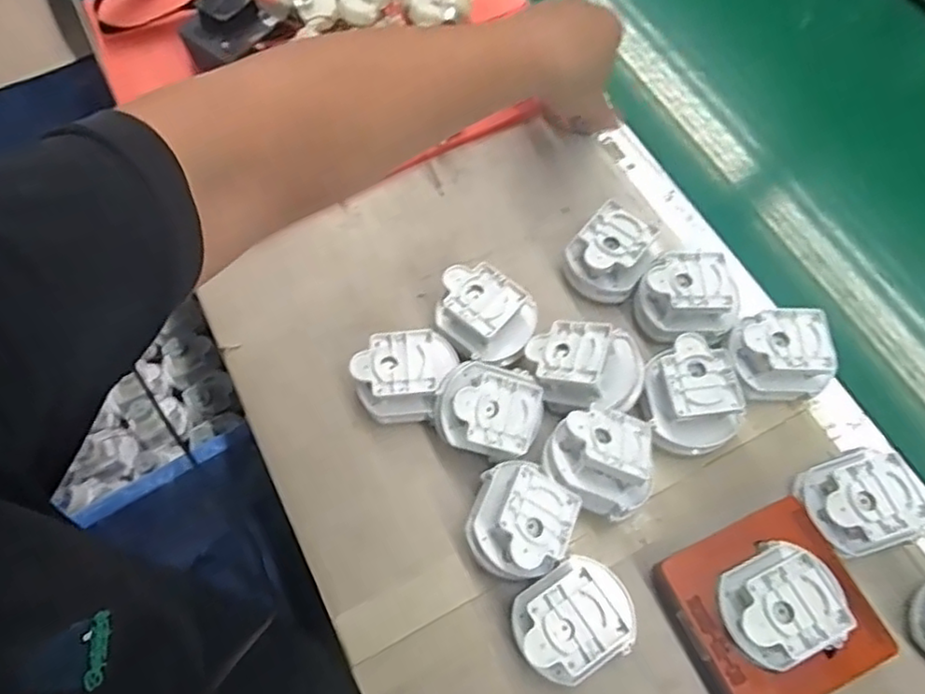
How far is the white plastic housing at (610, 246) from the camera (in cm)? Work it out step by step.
Edges: (634, 213), (581, 296)
Physical span ≈ 7.3 cm
Span in the image = sqrt((634 - 581)^2 + (296 - 213)^2) = 98 px
Focal length ≈ 630 px
Depth = focal length * physical span / span in the image = 630 * 7.3 / 98 = 46.9 cm
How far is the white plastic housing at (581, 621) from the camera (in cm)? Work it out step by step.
Edges: (524, 660), (623, 586)
Physical span ≈ 7.3 cm
Span in the image = sqrt((623 - 524)^2 + (660 - 586)^2) = 124 px
Depth = focal length * physical span / span in the image = 630 * 7.3 / 124 = 37.1 cm
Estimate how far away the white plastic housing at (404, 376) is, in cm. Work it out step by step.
Edges: (348, 362), (460, 362)
Physical span ≈ 7.7 cm
Span in the image = 460 - 348 = 112 px
Depth = focal length * physical span / span in the image = 630 * 7.7 / 112 = 43.3 cm
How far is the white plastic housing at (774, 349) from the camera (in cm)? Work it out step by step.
Edges: (727, 353), (837, 354)
Physical span ≈ 7.5 cm
Span in the image = sqrt((837 - 727)^2 + (354 - 353)^2) = 110 px
Depth = focal length * physical span / span in the image = 630 * 7.5 / 110 = 43.0 cm
